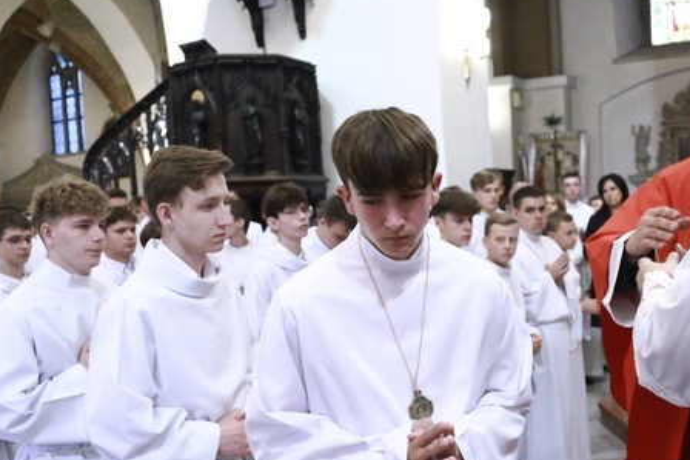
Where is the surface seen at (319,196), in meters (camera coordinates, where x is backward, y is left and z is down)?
(-8.76, 0.25, -0.33)

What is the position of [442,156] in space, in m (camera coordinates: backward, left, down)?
(-8.56, -0.96, -0.72)

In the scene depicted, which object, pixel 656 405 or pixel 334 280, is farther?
pixel 656 405

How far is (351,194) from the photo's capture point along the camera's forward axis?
1.86m

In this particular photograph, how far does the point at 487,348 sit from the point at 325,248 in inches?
133

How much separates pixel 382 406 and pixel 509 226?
3069mm

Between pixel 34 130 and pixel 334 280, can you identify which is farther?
pixel 34 130

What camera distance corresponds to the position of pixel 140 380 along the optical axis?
2485 mm

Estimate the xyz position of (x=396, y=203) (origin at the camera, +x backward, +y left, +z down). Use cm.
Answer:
(-180, -11, -5)

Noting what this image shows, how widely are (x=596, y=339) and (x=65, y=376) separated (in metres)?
7.02

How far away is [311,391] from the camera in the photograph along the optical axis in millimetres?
1870

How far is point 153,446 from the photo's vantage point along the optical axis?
2.43 meters

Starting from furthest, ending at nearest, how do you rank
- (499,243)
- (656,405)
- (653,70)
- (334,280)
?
(653,70)
(499,243)
(656,405)
(334,280)

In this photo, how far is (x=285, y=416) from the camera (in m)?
1.79

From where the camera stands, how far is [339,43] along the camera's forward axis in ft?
29.2

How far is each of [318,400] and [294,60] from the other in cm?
701

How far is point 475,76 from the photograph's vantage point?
899cm

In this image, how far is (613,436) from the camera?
22.3ft

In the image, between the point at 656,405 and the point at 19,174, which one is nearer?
the point at 656,405

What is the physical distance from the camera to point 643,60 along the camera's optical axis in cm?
1518

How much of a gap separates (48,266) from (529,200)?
360 cm

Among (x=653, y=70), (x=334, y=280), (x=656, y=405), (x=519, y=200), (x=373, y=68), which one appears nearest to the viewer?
(x=334, y=280)

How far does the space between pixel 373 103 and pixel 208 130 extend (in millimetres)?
1678
